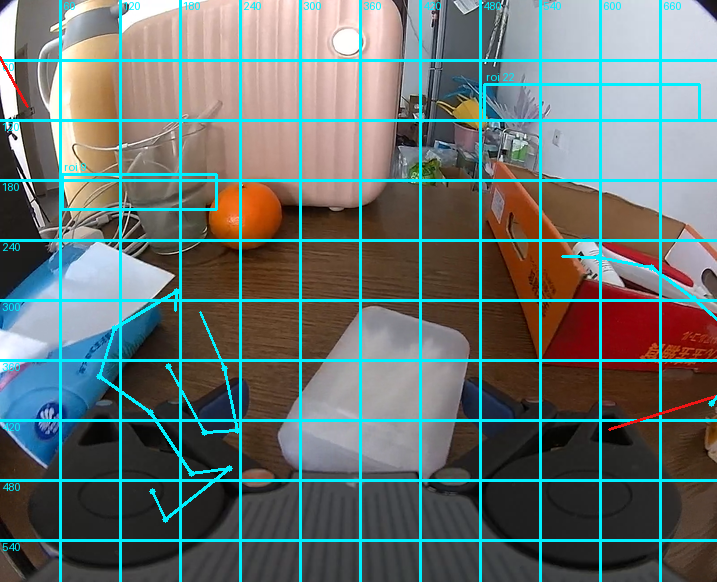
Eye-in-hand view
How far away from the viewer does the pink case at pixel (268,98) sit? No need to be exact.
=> around 25 cm
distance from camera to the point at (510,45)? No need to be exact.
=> around 183 cm
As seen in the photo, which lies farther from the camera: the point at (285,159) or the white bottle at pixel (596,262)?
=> the point at (285,159)
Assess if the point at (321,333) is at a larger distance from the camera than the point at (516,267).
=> no
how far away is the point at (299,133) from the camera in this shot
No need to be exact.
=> around 28 cm
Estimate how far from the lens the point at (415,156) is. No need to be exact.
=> around 239 cm
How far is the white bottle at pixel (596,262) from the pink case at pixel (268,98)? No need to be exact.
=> around 31 cm
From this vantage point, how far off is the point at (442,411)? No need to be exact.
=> around 12 cm
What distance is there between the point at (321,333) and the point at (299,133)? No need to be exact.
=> around 19 cm
